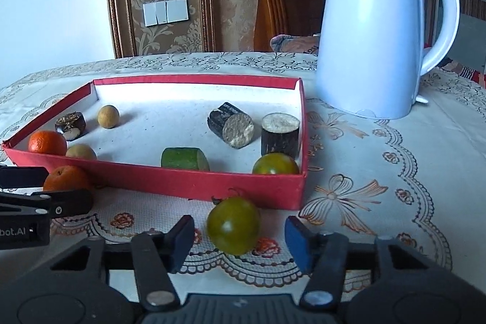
**Question:** If the dark sugarcane segment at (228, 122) were perfectly sharp in this shot, would any blur on the green tomato at (234, 222) come from it being in front of the focus or behind the focus?
**Answer:** In front of the focus

**Question:** Which of the yellow fruit at (80, 150) or the green tomato at (234, 222) would a right-to-left scan of the image pass over first?
**Answer:** The green tomato

**Question:** Suppose the yellow fruit at (80, 150) is pushed on its left side, camera view. Does it slide toward the white electric kettle?
**Answer:** Yes

**Question:** To swap the places of the dark sugarcane segment and the white electric kettle, which way in the image must the white electric kettle move, right or left?
**Answer:** Left

